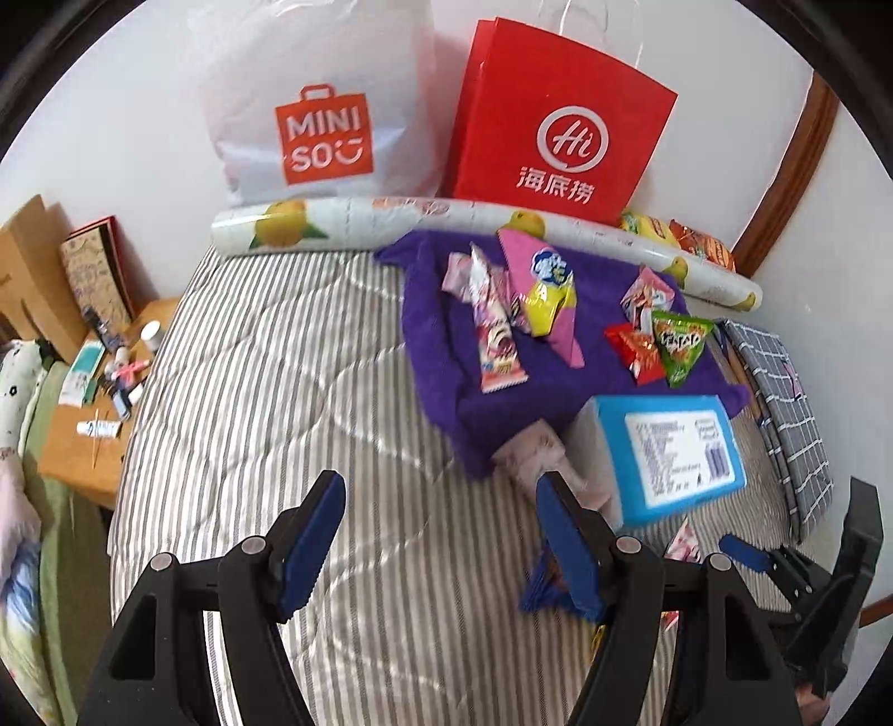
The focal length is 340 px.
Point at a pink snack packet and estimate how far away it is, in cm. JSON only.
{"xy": [500, 366], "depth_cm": 26.3}
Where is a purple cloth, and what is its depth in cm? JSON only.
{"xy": [479, 422], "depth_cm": 21.0}
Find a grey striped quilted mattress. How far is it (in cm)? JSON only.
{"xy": [283, 376], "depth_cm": 24.7}
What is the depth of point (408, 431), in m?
0.239
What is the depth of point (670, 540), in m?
0.216
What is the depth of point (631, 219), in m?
0.410
